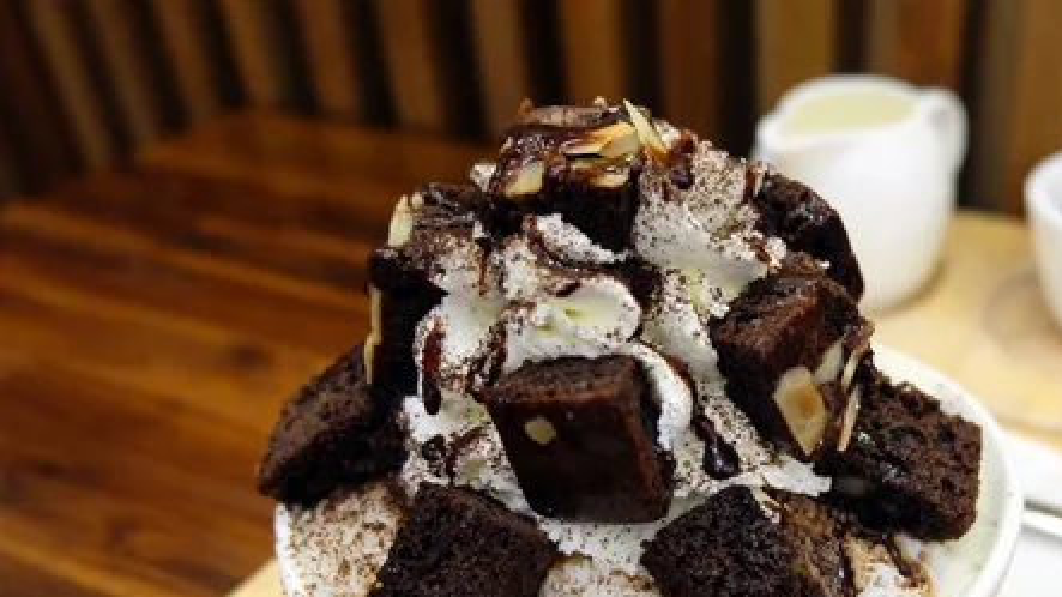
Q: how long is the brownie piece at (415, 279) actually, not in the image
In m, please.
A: 0.049
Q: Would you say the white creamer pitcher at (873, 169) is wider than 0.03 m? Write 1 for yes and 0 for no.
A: 1
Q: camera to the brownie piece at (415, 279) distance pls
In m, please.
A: 0.390
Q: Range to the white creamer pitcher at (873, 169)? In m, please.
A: 0.563
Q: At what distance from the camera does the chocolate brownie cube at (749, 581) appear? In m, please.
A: 0.365
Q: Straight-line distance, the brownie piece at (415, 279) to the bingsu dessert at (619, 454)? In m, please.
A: 0.066
